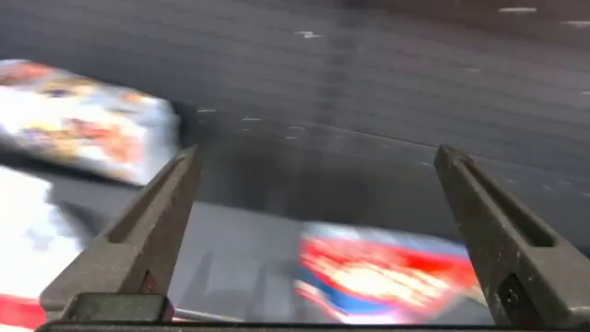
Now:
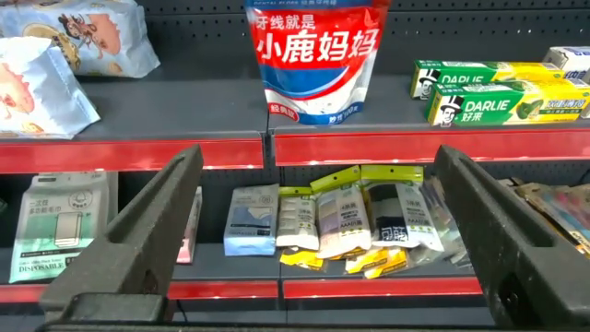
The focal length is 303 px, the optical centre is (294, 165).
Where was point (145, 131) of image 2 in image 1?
hidden
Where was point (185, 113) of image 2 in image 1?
[191, 271]
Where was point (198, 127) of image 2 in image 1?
[204, 305]
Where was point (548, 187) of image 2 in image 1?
out of view
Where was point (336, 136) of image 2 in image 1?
out of view
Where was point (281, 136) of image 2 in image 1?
out of view
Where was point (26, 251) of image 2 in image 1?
out of view
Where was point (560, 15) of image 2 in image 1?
out of view
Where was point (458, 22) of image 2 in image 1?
[513, 175]
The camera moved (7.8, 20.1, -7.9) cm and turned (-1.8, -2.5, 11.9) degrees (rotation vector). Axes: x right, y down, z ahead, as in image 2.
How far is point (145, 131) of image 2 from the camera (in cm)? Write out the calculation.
Same point in image 1: hidden, so can't triangulate
Depth ≈ 39.7 cm
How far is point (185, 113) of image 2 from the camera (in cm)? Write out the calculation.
Same point in image 1: (191, 271)
Lens distortion: small
Without the rotation = (191, 271) rotated by (1.8, 2.5, -11.9) degrees = (229, 276)
Parallax in y = 276 - 113 = 163 px
Pixels from centre = 276 - 165 = 111 px
Depth = (focal length × move down - pixels from centre × move ahead) / parallax = (303 × 20.1 - 111 × (-7.9)) / 163 = (6090.3 - (-876.9)) / 163 = 6967.2 / 163 = 42.7 cm
